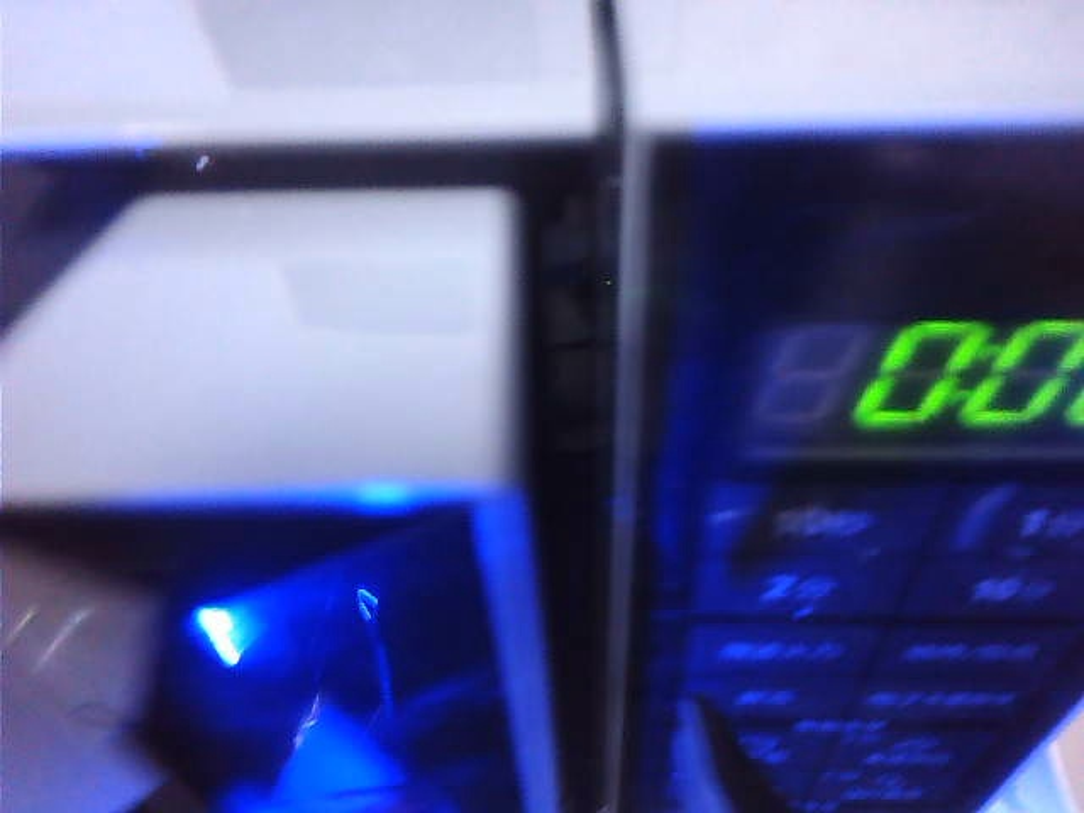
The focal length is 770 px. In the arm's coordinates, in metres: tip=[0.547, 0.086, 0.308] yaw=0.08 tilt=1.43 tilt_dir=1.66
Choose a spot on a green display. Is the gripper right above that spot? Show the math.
Green display: at (976, 375)
Where the gripper would land: (479, 703)
Error right in the image ≈ 0.053 m
Error up in the image ≈ 0.014 m
Image right, in the arm's axes = (cos(yaw), sin(yaw)) = (cos(0.08), sin(0.08)) = (0.997, 0.080)
Image up, in the arm's axes = (-sin(yaw), cos(yaw)) = (-0.080, 0.997)
Move = error right × image right + error up × image up = 0.053 × (0.997, 0.080) + 0.014 × (-0.080, 0.997) = (0.052, 0.018) m
New position = tip + move = (0.547, 0.086) + (0.052, 0.018) = (0.599, 0.104) m
Length of the move = √(0.052² + 0.018²) = 0.055 m
Lined up (within 0.02 m)? 0.055 ≥ 0.02, so no
